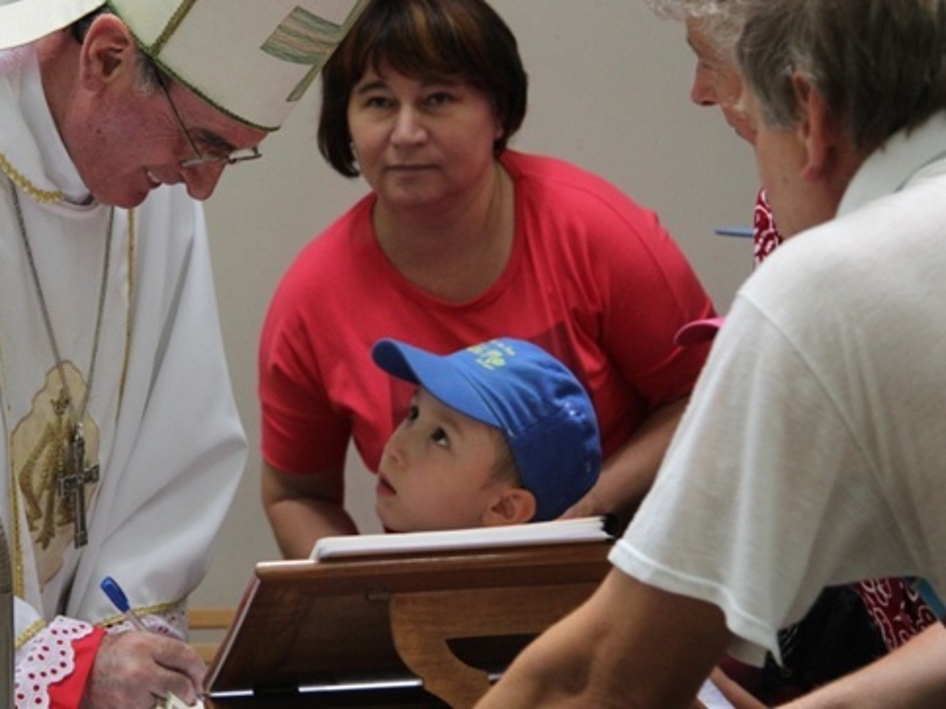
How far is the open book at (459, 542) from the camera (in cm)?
385.3
